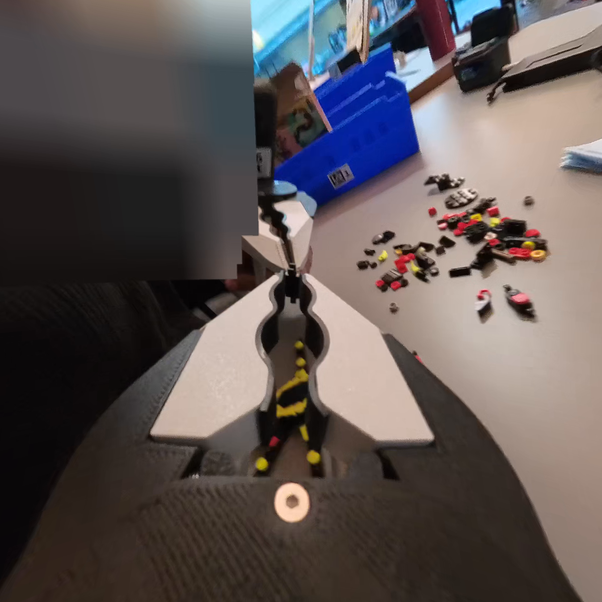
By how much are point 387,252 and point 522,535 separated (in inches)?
11.93

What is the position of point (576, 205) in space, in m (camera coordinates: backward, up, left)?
(-0.238, 0.076, -0.219)

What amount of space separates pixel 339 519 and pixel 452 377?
0.173 m

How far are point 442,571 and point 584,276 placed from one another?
23.0cm

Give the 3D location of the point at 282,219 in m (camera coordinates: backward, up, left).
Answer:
(-0.230, 0.064, 0.015)

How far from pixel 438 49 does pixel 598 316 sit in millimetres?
930

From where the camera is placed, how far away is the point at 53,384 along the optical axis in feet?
0.599

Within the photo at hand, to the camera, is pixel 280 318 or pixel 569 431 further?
pixel 280 318

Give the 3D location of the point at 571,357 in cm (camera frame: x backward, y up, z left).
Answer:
(-16.6, -3.1, -15.0)

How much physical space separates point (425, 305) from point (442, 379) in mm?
72

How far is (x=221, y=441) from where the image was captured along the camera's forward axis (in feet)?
0.209

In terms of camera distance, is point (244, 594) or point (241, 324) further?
point (241, 324)

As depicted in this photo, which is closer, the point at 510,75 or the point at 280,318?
the point at 280,318

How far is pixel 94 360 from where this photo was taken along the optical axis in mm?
216

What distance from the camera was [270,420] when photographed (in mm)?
76

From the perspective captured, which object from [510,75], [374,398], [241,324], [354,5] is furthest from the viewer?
[354,5]

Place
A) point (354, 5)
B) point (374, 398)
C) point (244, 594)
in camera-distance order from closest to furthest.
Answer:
point (244, 594), point (374, 398), point (354, 5)

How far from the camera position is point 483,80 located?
53.0cm

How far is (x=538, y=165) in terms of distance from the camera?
0.297 metres

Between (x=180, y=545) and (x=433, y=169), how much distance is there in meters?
0.477

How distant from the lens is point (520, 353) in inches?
7.14

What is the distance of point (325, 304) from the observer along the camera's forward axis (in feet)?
0.356

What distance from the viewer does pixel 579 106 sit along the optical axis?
0.332 m
